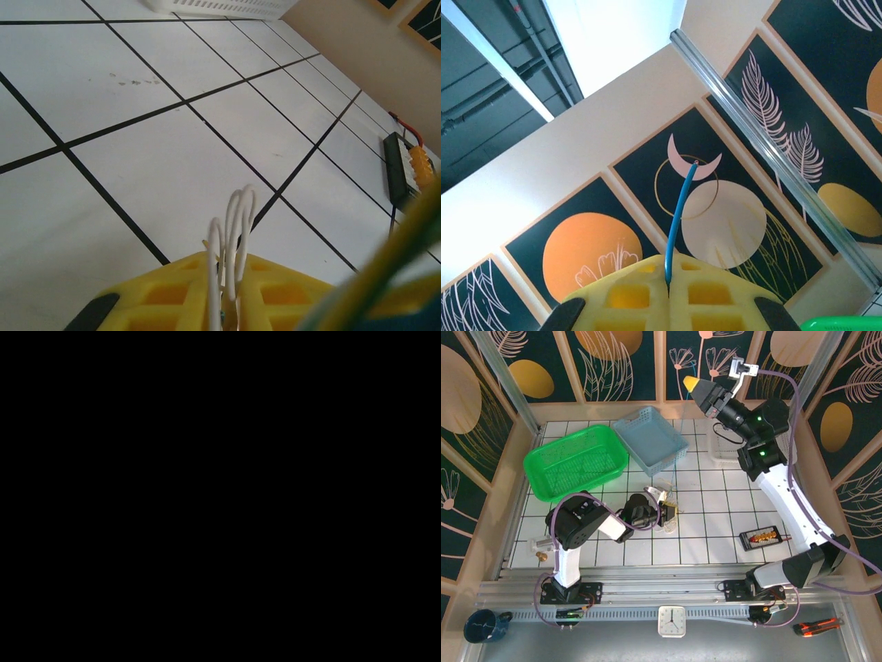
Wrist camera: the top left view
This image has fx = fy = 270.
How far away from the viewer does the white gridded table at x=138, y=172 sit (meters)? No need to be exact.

0.15 meters

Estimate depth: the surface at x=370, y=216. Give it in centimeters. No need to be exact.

24 centimeters

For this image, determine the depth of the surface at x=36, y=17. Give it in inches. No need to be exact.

7 inches

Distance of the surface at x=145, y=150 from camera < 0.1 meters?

No

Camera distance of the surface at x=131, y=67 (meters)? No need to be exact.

0.21 meters

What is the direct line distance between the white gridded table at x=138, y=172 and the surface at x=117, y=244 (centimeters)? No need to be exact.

4 centimeters

